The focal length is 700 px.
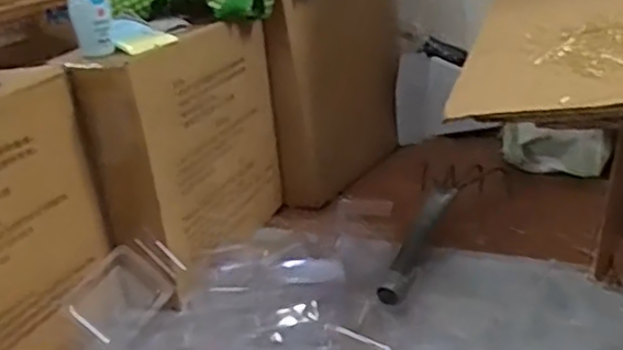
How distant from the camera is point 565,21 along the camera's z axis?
2.275ft

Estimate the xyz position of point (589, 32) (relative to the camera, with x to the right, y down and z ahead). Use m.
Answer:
(0.254, -0.131, 0.657)

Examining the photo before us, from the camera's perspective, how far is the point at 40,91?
0.651 meters

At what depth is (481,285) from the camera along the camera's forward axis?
704 millimetres

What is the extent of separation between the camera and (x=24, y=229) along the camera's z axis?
63.0cm

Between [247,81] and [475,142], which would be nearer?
[247,81]

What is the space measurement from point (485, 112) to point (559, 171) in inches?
18.38

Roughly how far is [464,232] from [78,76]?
50.0 cm

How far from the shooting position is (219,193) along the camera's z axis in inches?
32.32

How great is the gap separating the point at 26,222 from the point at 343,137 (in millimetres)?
486

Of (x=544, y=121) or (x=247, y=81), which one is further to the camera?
(x=247, y=81)

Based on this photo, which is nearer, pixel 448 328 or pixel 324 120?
pixel 448 328

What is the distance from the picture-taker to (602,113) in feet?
1.768

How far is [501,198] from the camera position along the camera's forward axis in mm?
943

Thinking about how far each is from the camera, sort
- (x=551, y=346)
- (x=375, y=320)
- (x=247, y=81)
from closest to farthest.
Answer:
(x=551, y=346) < (x=375, y=320) < (x=247, y=81)

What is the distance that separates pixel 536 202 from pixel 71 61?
60.0 centimetres

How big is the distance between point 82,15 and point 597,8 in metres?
0.505

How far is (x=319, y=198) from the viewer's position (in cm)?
96.8

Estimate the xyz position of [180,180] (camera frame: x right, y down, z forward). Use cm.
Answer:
(-13.9, 0.6, 74.0)

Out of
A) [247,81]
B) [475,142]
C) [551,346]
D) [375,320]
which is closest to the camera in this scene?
[551,346]

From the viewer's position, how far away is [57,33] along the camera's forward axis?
0.898 m

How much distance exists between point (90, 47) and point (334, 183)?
424 millimetres

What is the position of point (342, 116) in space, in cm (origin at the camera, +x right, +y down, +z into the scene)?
(4.3, -8.2, 98.9)
